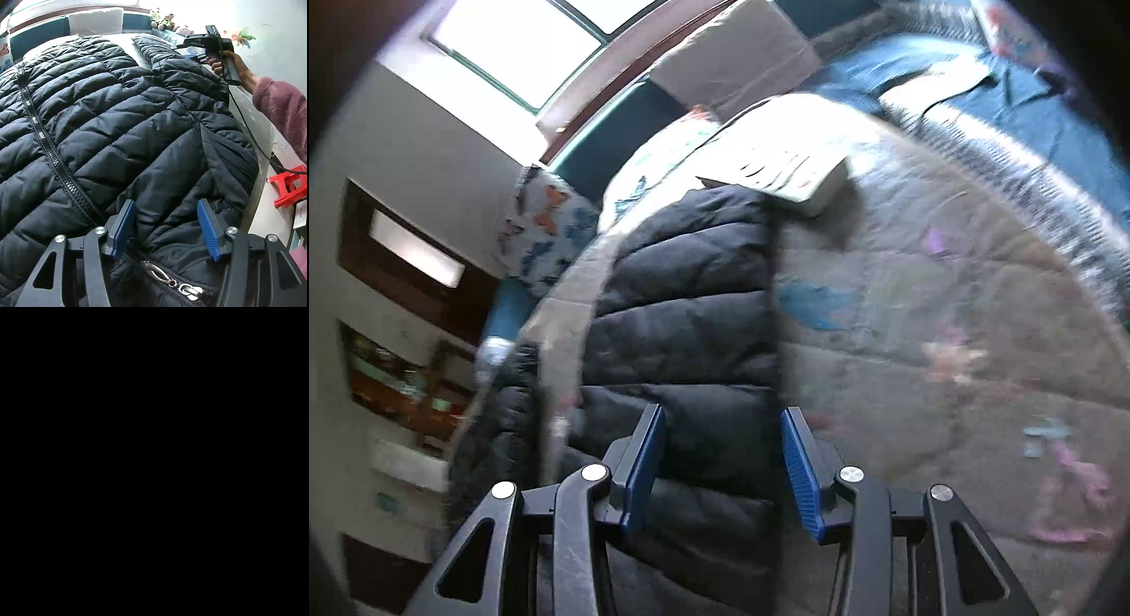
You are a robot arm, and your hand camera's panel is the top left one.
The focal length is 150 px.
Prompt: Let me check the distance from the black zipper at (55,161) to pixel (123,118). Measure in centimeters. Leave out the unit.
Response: 8.5

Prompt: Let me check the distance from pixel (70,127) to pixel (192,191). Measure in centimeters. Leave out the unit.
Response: 14.3

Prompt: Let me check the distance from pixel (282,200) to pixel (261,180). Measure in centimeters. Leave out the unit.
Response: 133.9

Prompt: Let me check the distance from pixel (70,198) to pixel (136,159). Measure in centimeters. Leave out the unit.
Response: 7.0

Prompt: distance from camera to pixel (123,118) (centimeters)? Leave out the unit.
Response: 15.5

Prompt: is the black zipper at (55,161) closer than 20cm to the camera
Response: Yep

